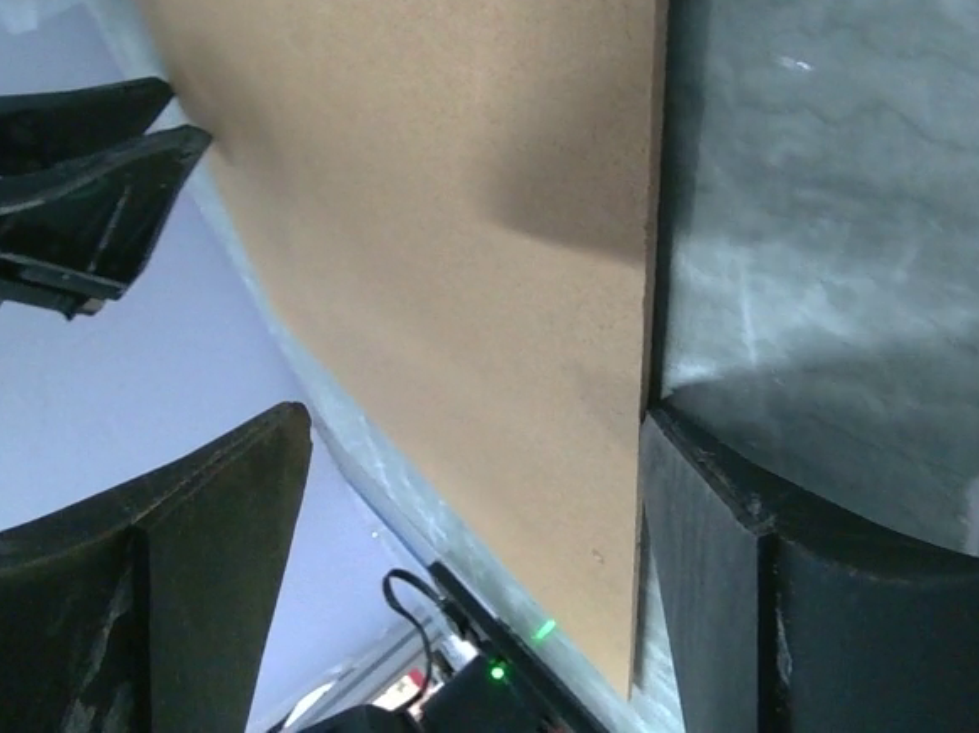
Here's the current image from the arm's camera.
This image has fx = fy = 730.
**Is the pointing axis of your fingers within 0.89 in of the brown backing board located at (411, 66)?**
no

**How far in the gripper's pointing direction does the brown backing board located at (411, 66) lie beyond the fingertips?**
5.7 cm

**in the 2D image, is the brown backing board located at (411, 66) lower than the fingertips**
no

